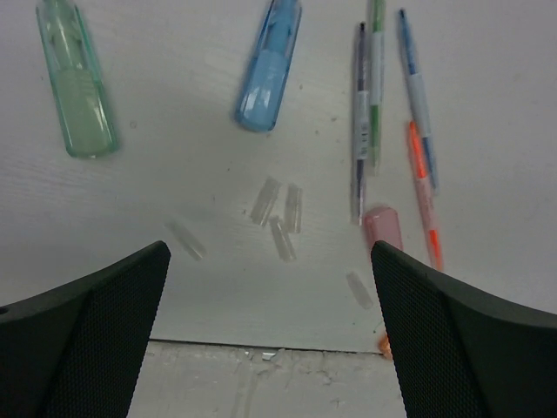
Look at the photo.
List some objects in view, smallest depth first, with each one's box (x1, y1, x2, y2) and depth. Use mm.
green plastic bottle: [37, 0, 118, 158], 190 mm
clear plastic strip: [165, 221, 206, 260], 235 mm
green pen: [370, 0, 386, 175], 236 mm
blue pen: [352, 23, 370, 225], 246 mm
clear plastic strip: [250, 177, 281, 226], 247 mm
clear plastic strip: [285, 184, 302, 233], 252 mm
blue pen: [399, 9, 439, 194], 257 mm
clear plastic strip: [269, 217, 296, 262], 257 mm
pink plastic object: [363, 206, 403, 250], 270 mm
orange pen: [409, 121, 443, 271], 279 mm
clear plastic strip: [346, 272, 372, 309], 290 mm

